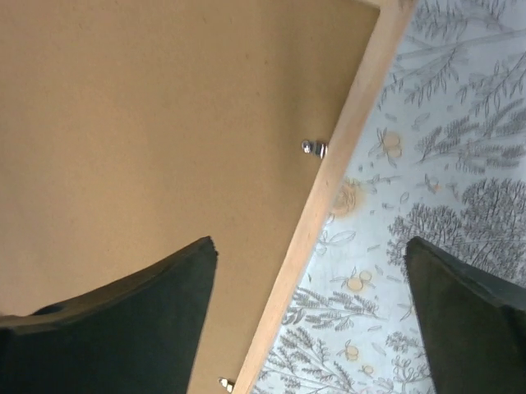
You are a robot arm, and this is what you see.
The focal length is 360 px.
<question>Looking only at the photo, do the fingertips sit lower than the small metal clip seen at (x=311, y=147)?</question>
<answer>Yes</answer>
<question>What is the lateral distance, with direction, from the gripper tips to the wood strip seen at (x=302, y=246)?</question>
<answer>6 mm to the left</answer>
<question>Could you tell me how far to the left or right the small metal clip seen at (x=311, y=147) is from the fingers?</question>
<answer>1 mm to the right</answer>
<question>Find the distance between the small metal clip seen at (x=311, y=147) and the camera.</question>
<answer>Approximately 236 mm</answer>
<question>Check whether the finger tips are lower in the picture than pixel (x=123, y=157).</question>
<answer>Yes</answer>
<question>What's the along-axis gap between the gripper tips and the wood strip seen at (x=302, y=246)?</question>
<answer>Approximately 60 mm</answer>
